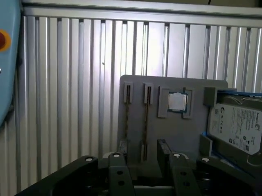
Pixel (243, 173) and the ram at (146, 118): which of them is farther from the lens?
the ram at (146, 118)
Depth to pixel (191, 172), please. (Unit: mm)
90 millimeters
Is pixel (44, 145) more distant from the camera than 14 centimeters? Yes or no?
yes
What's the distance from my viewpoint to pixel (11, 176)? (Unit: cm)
31.8 centimeters
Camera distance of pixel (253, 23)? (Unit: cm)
30.6 centimeters
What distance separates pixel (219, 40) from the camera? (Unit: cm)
30.6 centimeters
